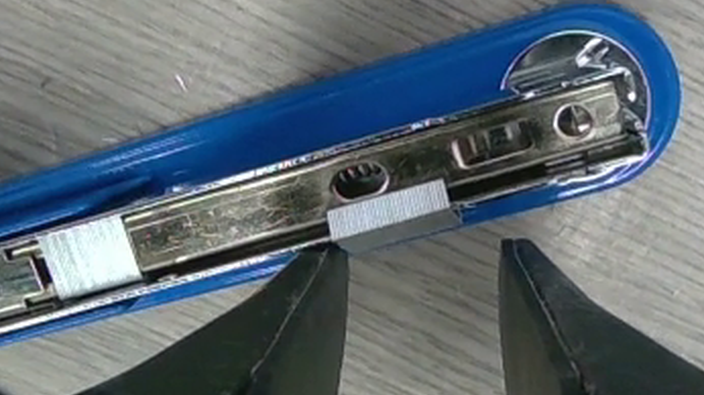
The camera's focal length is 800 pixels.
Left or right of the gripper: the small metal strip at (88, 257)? left
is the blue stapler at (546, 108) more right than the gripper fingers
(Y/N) Y
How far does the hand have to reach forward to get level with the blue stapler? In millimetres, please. 24
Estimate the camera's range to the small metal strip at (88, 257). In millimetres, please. 157
